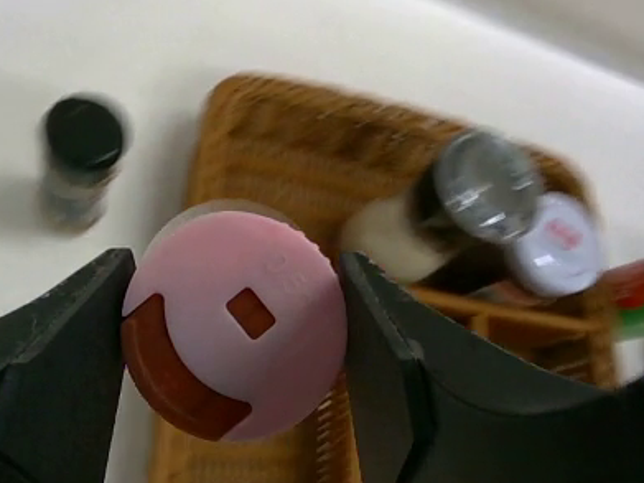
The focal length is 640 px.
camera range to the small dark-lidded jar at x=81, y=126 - 0.305 m
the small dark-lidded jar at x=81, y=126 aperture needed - 0.033 m
